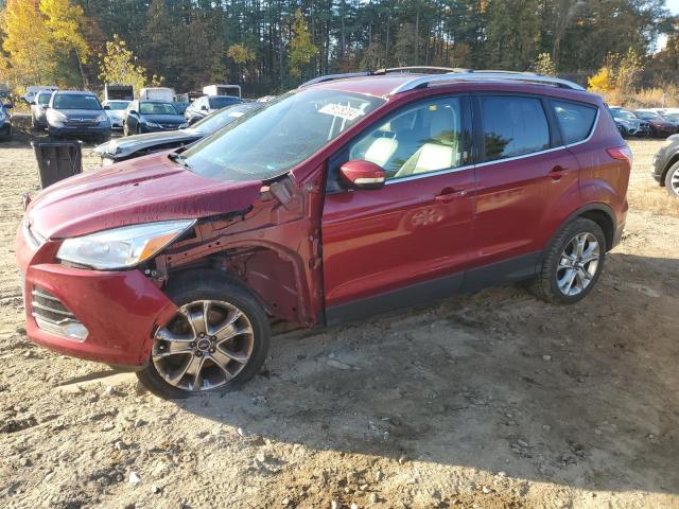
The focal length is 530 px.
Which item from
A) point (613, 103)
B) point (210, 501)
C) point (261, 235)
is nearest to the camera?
point (210, 501)

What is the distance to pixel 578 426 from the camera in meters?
3.08

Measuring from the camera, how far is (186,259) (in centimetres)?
292

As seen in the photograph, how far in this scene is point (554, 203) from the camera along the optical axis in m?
4.24

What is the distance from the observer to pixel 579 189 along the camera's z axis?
4.39m

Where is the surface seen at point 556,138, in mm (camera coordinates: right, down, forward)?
(1746, -935, 4305)

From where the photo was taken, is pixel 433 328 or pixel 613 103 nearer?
pixel 433 328

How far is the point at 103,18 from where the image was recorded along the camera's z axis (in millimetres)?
66062

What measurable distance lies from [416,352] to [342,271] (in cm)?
94

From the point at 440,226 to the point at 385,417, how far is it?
1328 mm

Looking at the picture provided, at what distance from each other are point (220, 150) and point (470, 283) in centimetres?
208

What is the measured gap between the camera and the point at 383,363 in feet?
12.0

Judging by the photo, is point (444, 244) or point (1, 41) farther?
point (1, 41)

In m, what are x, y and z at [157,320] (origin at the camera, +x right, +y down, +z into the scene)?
(-0.97, 0.35, 2.84)

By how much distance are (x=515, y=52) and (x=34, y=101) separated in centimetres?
6252

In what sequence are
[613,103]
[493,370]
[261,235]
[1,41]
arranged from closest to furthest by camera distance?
[261,235] < [493,370] < [613,103] < [1,41]

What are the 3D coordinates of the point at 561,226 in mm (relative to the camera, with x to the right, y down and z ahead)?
(1825, -231, 4391)

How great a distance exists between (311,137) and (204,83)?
6879 cm

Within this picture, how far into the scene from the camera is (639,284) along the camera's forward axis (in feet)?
17.5

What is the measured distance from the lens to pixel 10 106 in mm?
30250

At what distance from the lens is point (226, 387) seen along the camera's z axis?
3.21 meters

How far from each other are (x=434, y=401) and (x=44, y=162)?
641 centimetres

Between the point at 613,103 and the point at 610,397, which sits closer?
the point at 610,397
